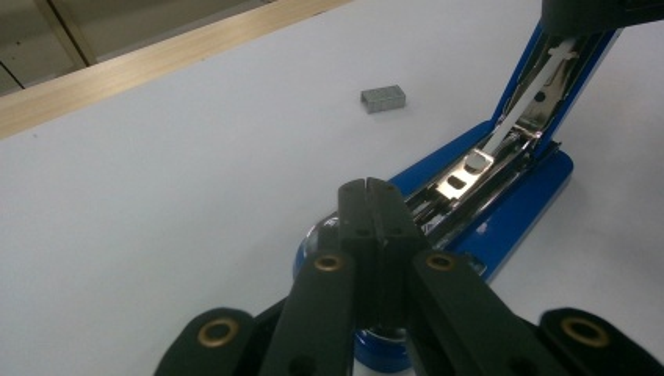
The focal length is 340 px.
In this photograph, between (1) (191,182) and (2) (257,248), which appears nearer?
(2) (257,248)

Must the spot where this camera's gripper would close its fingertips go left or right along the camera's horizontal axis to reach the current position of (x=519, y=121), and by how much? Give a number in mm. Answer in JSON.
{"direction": "right", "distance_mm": 66}

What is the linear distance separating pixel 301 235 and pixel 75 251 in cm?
9.4

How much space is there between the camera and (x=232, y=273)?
5.25 inches

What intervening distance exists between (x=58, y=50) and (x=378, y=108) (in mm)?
1275

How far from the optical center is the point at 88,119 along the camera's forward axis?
0.199 meters

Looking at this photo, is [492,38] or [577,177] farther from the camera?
[492,38]

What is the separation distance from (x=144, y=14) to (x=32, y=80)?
41.0 centimetres

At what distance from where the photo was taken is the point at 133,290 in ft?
0.423

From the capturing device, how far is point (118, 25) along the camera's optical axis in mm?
1137

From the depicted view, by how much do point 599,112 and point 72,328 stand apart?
27.9 cm

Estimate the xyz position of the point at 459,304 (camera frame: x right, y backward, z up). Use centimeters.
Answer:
(2.1, -5.5, -1.9)

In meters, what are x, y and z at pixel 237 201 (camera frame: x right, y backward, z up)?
(-0.044, -0.158, -0.006)

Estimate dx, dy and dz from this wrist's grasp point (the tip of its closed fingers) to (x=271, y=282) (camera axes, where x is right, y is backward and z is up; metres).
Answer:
(-0.033, -0.017, -0.029)

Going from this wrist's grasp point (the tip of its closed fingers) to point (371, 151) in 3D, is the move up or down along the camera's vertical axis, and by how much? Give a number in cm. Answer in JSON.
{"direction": "up", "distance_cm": 2.7}

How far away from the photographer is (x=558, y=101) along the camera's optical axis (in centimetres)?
12.5

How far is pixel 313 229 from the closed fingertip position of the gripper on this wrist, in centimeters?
1.7

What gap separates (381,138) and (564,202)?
92mm

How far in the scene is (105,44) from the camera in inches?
44.77

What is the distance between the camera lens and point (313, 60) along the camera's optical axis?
0.242 m

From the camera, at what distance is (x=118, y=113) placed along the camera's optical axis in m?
0.203

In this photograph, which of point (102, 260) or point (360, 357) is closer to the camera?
point (360, 357)

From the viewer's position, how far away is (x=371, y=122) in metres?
0.194

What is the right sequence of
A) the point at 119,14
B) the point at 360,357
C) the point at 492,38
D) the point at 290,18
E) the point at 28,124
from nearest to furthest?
the point at 360,357 → the point at 28,124 → the point at 492,38 → the point at 290,18 → the point at 119,14

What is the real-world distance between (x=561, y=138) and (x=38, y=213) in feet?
0.865

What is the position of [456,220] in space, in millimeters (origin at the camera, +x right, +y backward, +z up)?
(43, -118, -11)

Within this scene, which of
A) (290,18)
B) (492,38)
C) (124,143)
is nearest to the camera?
(124,143)
